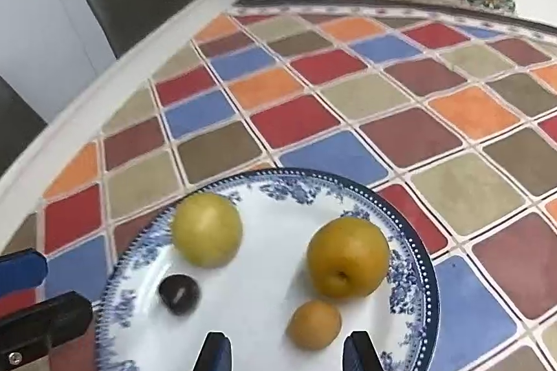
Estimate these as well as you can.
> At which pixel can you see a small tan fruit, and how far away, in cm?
314,323, 21 cm
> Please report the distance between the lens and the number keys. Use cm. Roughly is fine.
No number keys in view.
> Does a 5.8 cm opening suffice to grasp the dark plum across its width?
Yes.
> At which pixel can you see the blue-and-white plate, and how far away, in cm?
411,283, 23 cm
